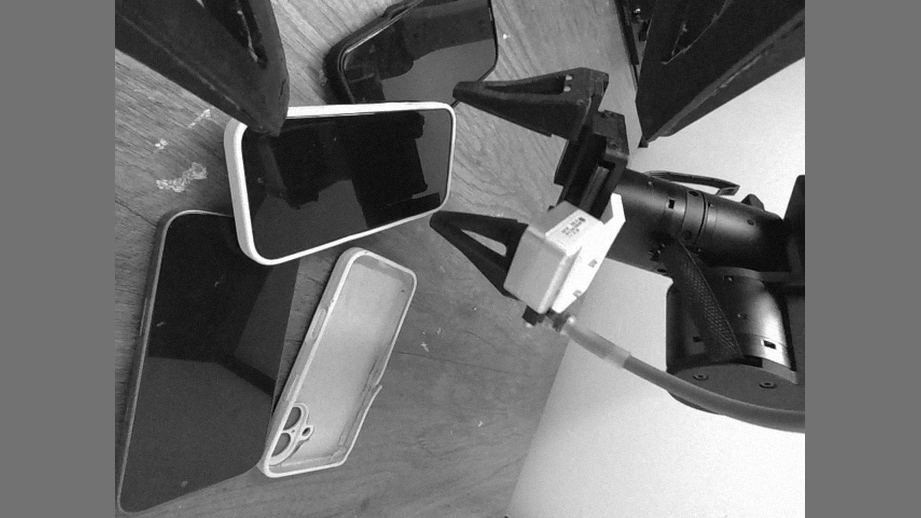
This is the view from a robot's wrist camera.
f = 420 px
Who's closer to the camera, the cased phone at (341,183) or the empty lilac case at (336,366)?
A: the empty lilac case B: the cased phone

B

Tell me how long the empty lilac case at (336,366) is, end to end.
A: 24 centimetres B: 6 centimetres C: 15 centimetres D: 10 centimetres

C

